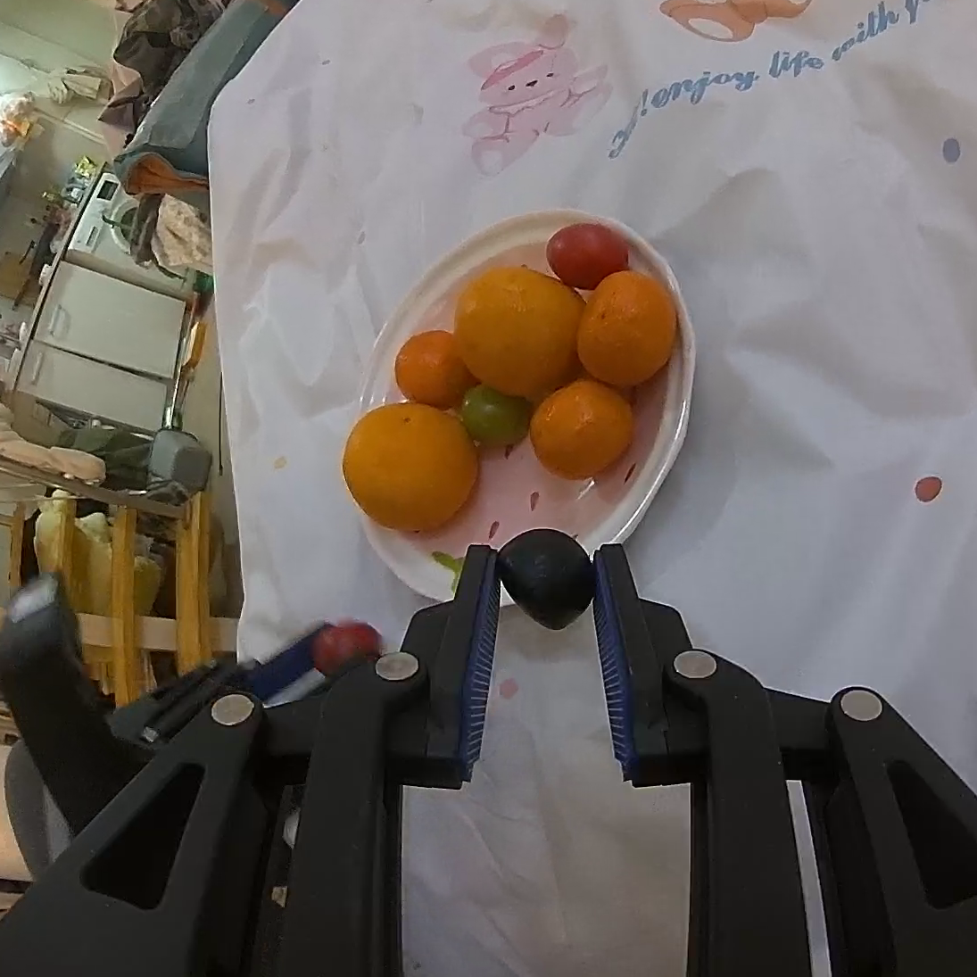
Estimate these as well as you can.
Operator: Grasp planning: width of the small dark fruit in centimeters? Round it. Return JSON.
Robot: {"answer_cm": 2}
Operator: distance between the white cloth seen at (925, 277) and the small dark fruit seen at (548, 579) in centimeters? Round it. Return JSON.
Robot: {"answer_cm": 17}
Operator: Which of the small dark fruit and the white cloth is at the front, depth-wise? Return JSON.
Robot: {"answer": "small dark fruit"}
